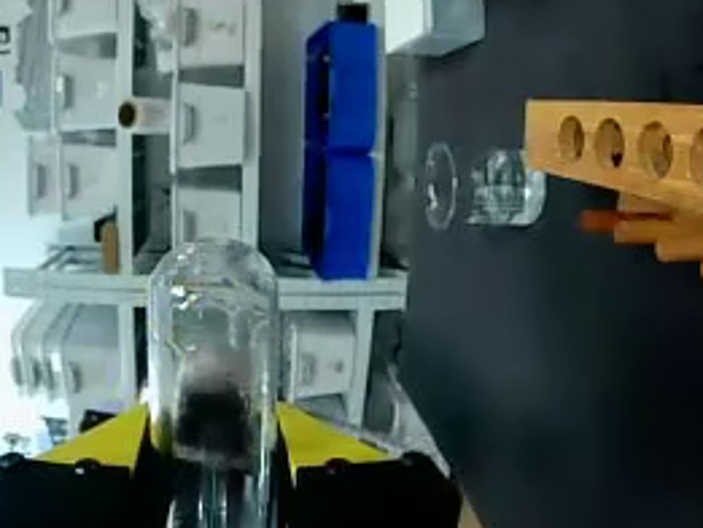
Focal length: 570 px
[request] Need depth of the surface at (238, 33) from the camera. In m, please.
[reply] around 1.69 metres
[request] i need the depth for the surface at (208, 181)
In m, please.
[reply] around 1.90 metres
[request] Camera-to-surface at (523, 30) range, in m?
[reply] around 0.43 metres
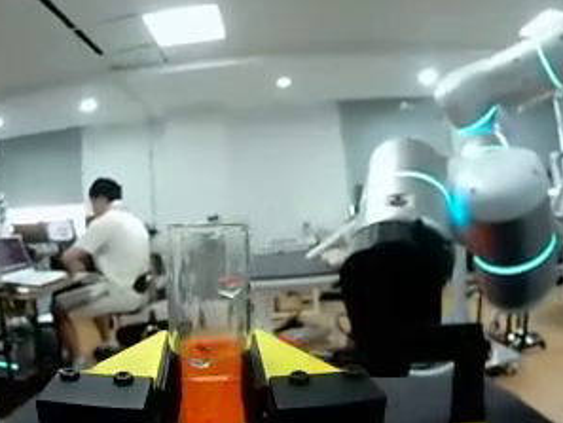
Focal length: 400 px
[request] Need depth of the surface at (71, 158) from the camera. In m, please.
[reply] around 5.22 metres
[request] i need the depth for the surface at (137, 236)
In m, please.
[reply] around 2.40 metres
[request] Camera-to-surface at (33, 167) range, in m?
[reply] around 5.19 metres
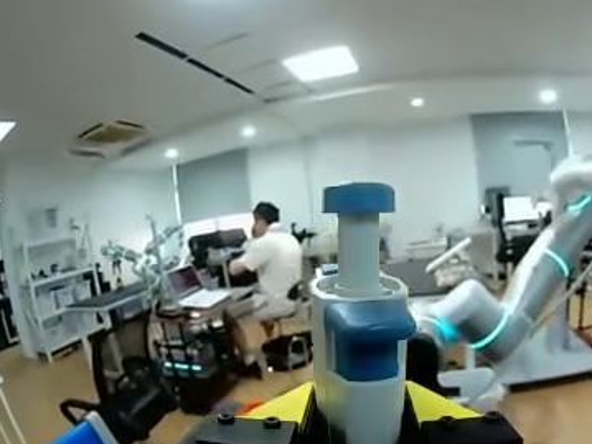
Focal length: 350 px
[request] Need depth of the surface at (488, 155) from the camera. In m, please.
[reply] around 4.74 metres
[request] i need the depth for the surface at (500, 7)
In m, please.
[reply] around 1.93 metres
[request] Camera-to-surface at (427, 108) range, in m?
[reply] around 4.48 metres
